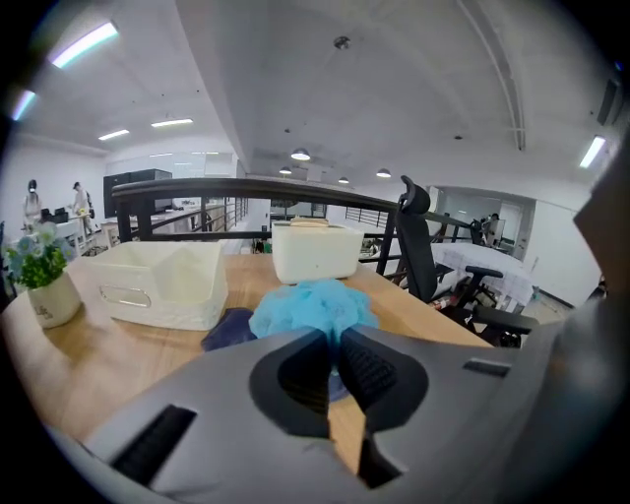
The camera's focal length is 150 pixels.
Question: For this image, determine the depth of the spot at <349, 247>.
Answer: The camera is 353 millimeters from the spot at <349, 247>.

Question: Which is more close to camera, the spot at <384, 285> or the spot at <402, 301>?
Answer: the spot at <402, 301>

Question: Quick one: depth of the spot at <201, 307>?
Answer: Around 161 millimeters.

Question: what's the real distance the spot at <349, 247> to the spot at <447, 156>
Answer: Straight line: 4834 millimeters.

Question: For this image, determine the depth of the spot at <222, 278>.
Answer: It's 222 millimeters away.

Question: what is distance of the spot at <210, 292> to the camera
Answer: 176 millimeters from the camera.

